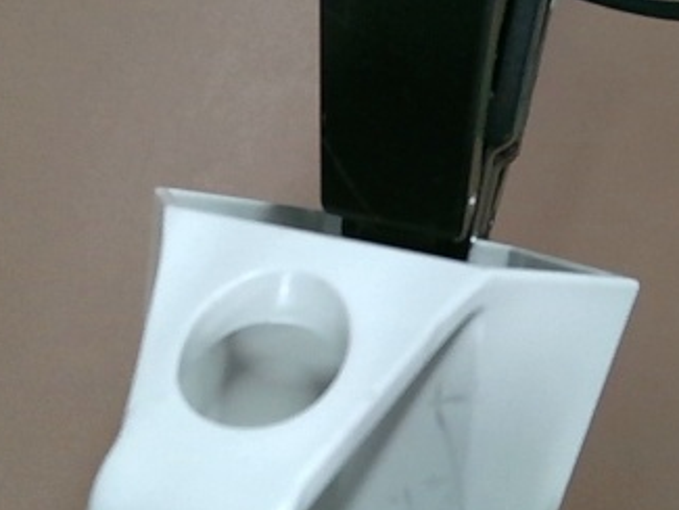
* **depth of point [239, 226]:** 11.0 centimeters
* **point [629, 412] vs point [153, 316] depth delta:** 50.7 centimeters
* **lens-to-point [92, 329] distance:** 54.5 centimeters
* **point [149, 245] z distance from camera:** 56.9 centimeters
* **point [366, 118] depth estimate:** 16.3 centimeters
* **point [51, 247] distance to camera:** 55.3 centimeters
